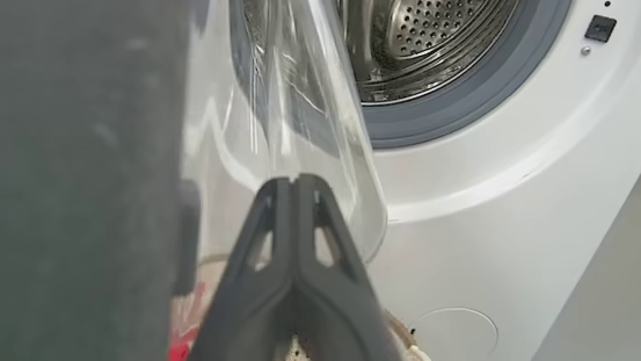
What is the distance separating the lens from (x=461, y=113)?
521 millimetres

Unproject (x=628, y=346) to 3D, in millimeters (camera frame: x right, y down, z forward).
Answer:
(420, 224, 829)

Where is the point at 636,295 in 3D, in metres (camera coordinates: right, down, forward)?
(0.485, 0.174, 0.922)

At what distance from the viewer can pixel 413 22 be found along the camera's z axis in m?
0.772

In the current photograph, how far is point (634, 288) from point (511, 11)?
63.2cm

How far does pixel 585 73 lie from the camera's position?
0.496 meters

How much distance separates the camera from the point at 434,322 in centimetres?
64.7

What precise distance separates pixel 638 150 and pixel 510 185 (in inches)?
4.52

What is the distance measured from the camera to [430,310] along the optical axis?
2.091 feet

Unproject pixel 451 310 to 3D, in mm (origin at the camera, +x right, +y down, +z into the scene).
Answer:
(137, 135, 637)

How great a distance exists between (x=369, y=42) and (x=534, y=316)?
1.304 ft

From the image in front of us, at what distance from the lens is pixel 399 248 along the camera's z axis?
590 millimetres

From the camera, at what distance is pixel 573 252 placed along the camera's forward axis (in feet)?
1.928

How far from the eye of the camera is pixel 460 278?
2.003 ft

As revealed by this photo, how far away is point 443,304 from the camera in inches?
24.91
